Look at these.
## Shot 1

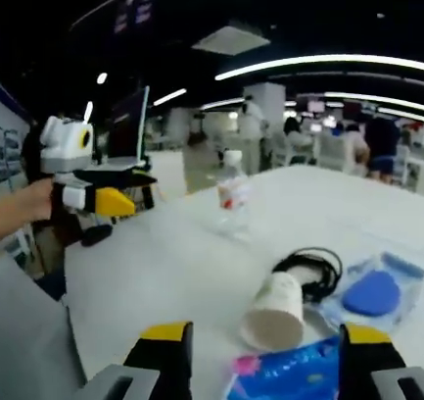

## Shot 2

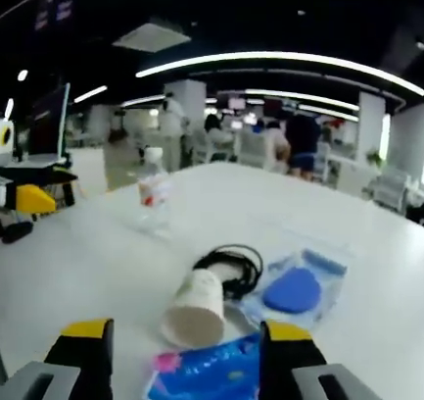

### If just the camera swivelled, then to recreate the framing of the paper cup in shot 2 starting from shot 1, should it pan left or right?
Right.

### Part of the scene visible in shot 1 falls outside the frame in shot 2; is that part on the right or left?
Left.

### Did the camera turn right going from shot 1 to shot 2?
Yes.

